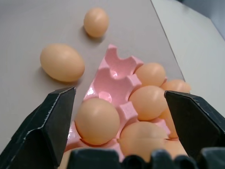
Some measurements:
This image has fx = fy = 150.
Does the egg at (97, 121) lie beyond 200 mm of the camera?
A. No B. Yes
A
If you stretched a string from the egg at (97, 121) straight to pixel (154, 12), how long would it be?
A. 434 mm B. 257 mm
A
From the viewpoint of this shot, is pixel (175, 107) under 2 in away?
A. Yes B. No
B
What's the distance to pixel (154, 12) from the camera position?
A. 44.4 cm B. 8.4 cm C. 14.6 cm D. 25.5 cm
A
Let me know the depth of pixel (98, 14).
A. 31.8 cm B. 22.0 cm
B
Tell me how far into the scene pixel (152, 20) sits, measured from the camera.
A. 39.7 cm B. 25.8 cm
A
